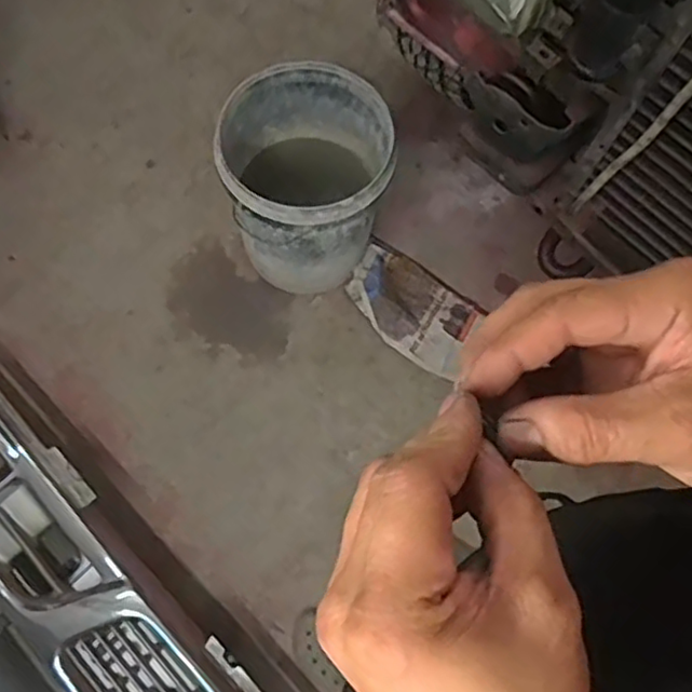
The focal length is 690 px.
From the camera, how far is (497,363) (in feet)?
0.811

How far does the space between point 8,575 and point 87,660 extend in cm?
20.4

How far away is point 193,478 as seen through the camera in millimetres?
1368

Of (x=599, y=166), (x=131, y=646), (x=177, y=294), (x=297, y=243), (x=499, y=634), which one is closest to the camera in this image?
(x=499, y=634)

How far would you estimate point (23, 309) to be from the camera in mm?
1419

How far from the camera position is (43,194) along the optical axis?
5.419 ft

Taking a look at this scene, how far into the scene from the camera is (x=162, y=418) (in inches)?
55.31

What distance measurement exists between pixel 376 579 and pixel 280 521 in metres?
1.195

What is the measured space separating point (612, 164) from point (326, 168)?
2.194ft

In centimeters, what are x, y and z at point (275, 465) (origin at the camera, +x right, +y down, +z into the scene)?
(-14.3, 24.3, 138.8)

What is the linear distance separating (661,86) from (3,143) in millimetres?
1424

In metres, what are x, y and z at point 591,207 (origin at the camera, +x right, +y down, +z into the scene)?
(0.327, -0.185, 0.939)

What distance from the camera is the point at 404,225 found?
1628mm

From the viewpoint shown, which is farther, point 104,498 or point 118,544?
point 104,498

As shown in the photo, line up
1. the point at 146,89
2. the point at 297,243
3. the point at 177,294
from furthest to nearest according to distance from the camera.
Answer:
1. the point at 146,89
2. the point at 177,294
3. the point at 297,243

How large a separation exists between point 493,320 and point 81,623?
1060mm

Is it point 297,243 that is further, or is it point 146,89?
point 146,89

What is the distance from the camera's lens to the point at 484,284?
1584 millimetres

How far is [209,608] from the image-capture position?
128.9cm

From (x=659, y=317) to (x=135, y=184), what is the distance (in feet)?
5.247

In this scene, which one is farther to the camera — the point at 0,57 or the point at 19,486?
the point at 0,57

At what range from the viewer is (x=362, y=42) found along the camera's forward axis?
1.712 m

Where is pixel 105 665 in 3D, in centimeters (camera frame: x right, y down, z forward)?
(-36.7, 48.7, 102.9)
